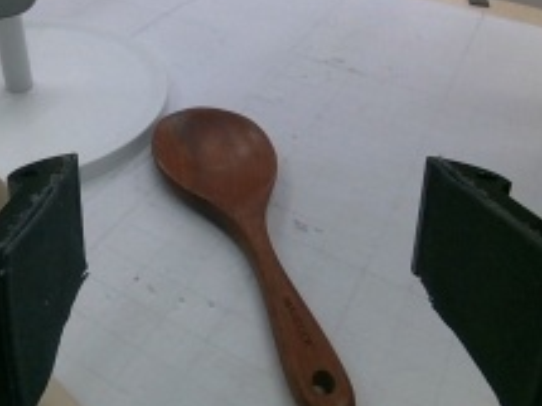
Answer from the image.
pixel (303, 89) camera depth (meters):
0.417
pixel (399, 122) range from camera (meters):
0.400
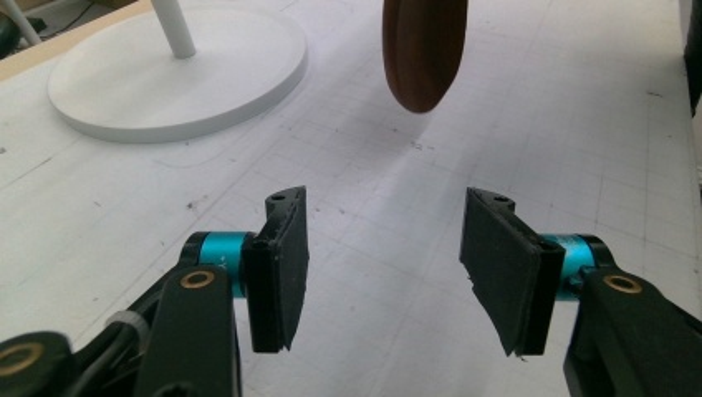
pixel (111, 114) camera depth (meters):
0.252
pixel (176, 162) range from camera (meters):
0.234
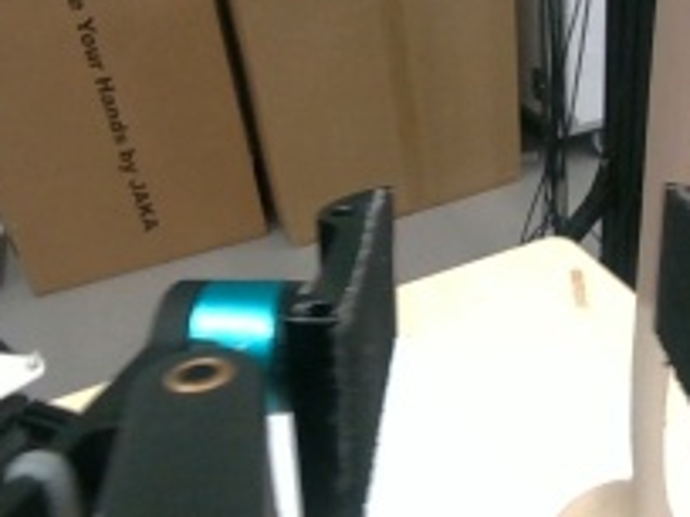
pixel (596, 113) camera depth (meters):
2.093
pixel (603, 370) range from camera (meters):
0.582
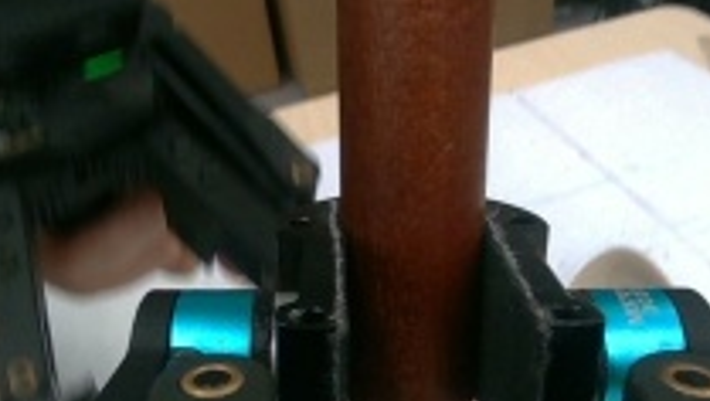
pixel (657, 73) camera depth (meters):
0.557
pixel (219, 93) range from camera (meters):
0.184
